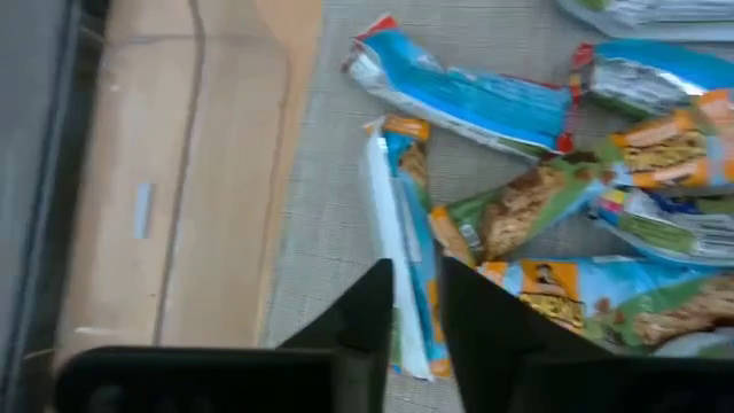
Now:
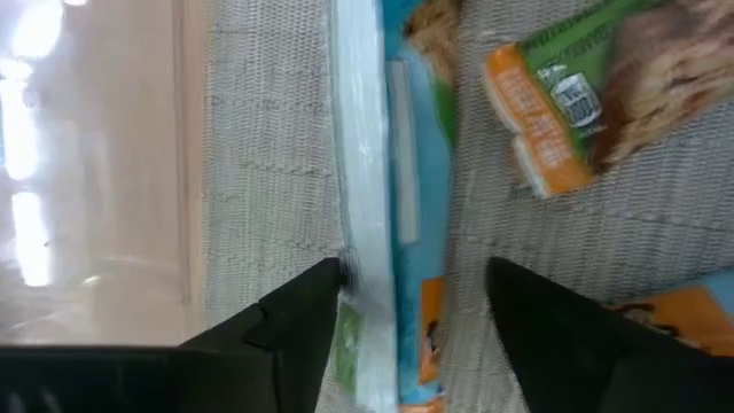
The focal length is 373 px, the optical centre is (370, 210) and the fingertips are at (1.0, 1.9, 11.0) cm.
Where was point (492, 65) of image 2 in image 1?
[435, 213]
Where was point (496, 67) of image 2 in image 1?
[436, 214]
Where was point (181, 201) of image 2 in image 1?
[258, 271]
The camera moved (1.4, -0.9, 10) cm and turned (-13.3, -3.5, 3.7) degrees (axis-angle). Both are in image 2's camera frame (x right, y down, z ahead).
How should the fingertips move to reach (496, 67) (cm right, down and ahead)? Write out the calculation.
Match in image 1: (436, 214)
Lens distortion: too large to triangulate
Estimated depth ≈ 9.1 cm
Right of the camera = (x - centre x) * depth / focal length = (496 - 370) * 9.1 / 373 = 3.1 cm
Down from the camera = (y - centre y) * depth / focal length = (67 - 210) * 9.1 / 373 = -3.5 cm
From the fingertips = (right, down, depth) - fingertips = (3.1, -3.5, 9.1) - (1.0, 1.9, 11.0) = (2.1, -5.4, -1.9) cm
If I closed now, would that point be between the fingertips? no
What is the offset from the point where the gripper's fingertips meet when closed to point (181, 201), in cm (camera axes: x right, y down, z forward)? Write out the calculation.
Match in image 1: (258, 271)
Lens distortion: small
Without the rotation = (258, 271) rotated by (13.3, 3.5, -3.7) degrees = (285, 190)
Parallax in x = 285 - 181 = 104 px
Pixels from centre = 285 - 370 = -85 px
Depth = (focal length * move right - pixels from centre * move ahead) / parallax = (373 * 1.4 - (-85) * 10) / 104 = (522.2 - (-850)) / 104 = 1372.2 / 104 = 13.2 cm
Right of the camera = (x - centre x) * depth / focal length = (181 - 370) * 13.2 / 373 = -6.7 cm
Down from the camera = (y - centre y) * depth / focal length = (201 - 210) * 13.2 / 373 = -0.3 cm
From the fingertips = (right, down, depth) - fingertips = (-6.7, -0.3, 13.2) - (1.0, 1.9, 11.0) = (-7.7, -2.2, 2.2) cm
If I closed now, would that point be between the fingertips? no
